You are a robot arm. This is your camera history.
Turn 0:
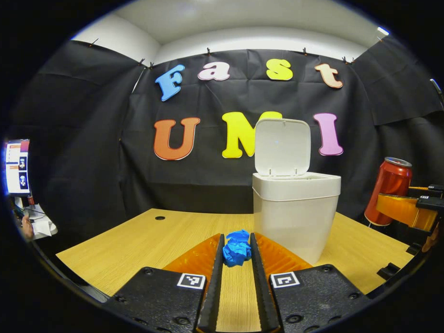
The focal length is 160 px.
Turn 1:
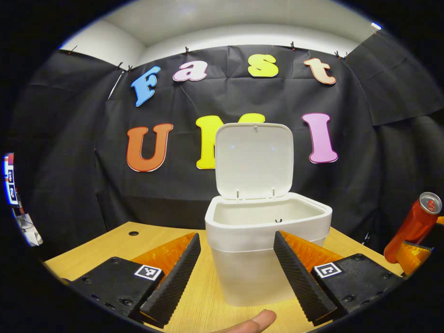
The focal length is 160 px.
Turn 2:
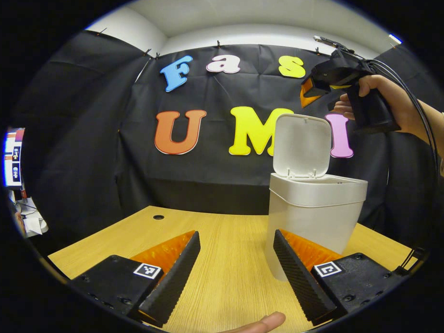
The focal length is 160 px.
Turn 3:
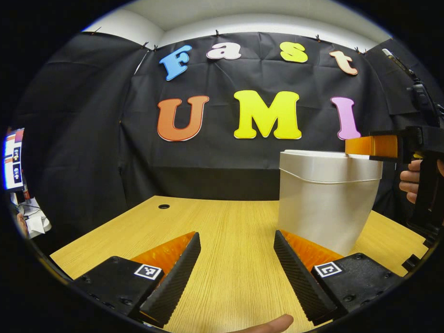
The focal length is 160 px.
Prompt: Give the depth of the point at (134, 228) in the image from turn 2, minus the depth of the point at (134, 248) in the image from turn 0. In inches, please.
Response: 3.9 inches.

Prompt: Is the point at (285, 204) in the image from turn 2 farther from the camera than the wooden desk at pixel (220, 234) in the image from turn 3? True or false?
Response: False.

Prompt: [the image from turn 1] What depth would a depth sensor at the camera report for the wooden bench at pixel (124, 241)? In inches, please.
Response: 18.4 inches.

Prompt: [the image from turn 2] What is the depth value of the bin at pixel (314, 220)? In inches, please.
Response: 8.0 inches.

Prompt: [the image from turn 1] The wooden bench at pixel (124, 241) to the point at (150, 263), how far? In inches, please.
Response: 23.5 inches.

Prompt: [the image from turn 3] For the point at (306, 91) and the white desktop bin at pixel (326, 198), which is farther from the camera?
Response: The point at (306, 91).

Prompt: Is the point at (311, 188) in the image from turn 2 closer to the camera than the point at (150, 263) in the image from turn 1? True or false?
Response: False.

